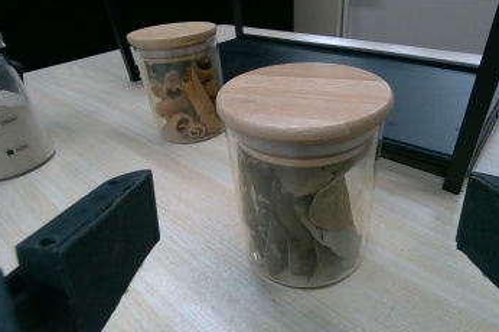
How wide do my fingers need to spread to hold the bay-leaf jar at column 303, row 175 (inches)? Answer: Approximately 2.2 in.
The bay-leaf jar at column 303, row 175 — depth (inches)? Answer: Approximately 4.4 in.
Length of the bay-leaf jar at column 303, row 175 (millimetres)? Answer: Approximately 103 mm.
